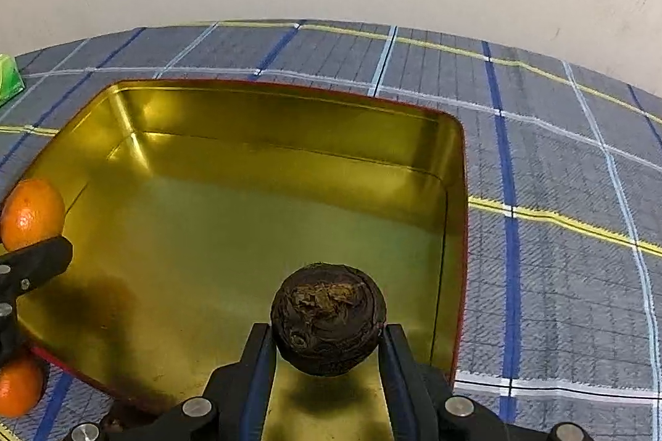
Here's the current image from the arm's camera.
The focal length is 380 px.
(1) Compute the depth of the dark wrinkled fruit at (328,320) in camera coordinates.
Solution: Approximately 0.109 m.
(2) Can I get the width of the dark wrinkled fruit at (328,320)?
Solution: 0.035 m or so.
